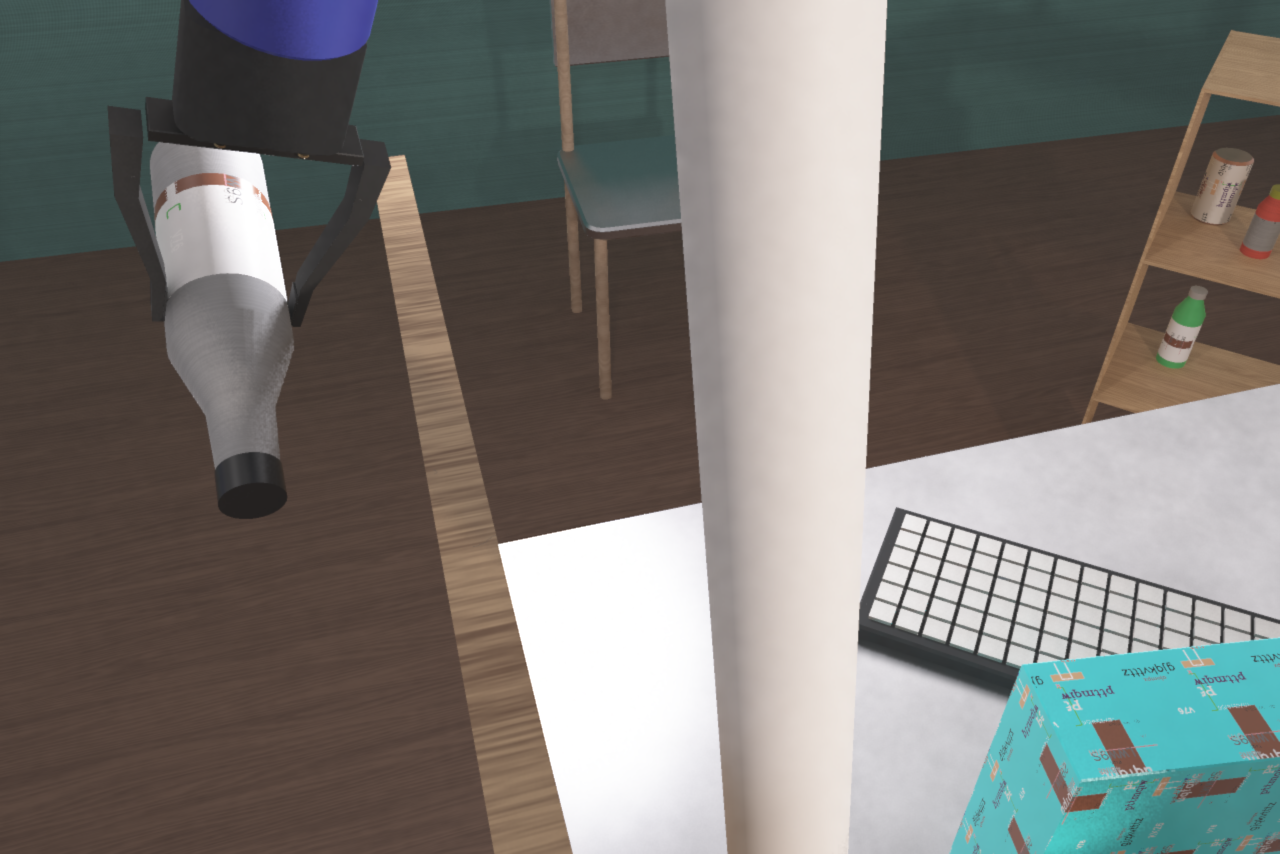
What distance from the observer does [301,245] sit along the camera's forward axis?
117.87 inches

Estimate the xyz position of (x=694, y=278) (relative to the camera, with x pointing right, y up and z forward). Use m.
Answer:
(0.011, 0.030, 0.209)

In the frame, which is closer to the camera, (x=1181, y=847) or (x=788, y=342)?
(x=788, y=342)

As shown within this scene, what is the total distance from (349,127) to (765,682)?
33.3 cm

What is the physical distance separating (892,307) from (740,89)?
264.5cm

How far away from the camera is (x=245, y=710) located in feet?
5.82

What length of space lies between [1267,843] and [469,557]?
1.329ft

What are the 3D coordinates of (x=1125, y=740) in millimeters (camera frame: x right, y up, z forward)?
(206, -133, 432)

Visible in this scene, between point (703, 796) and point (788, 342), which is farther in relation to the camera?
point (703, 796)

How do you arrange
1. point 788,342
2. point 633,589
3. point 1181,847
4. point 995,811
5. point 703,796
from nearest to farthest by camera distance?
1. point 788,342
2. point 1181,847
3. point 995,811
4. point 703,796
5. point 633,589

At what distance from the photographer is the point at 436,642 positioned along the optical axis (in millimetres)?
1882

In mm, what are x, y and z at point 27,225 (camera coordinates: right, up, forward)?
(-1740, 572, 2886)

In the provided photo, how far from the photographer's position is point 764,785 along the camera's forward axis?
0.949ft

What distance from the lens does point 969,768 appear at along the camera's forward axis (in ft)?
2.11

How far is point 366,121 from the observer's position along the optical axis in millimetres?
2921

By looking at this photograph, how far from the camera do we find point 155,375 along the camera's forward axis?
2.51m

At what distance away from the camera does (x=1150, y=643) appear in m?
0.70

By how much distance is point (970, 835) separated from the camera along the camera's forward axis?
1.776 ft

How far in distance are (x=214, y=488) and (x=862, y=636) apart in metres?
1.84

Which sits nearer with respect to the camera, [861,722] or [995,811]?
[995,811]

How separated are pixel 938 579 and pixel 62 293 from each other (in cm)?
278.3

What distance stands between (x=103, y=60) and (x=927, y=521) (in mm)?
2688

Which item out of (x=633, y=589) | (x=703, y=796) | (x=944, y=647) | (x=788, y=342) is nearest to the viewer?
(x=788, y=342)
